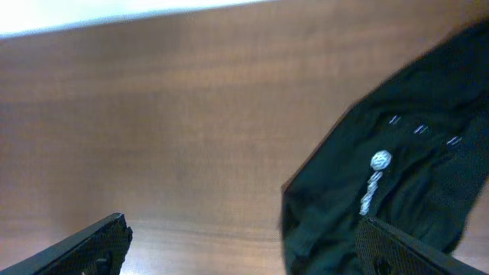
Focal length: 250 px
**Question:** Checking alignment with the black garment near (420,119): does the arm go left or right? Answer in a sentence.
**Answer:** Horizontally, the black garment near (420,119) is offset from the gripper to the right.

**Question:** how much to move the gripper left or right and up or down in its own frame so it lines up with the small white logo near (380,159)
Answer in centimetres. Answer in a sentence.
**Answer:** The alignment correction needed for the small white logo near (380,159) in the gripper's frame is 20.1 centimetres right and 10.9 centimetres down.

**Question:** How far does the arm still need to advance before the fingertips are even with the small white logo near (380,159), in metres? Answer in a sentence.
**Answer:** Only counting the approach direction, the small white logo near (380,159) is forward of the fingertip plane by 0.245 metres.

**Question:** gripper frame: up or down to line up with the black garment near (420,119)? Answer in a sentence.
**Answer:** For pointing at the black garment near (420,119), the required vertical shift in the tool frame is down.

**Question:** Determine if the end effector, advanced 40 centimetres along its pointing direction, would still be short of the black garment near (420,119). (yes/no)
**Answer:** no

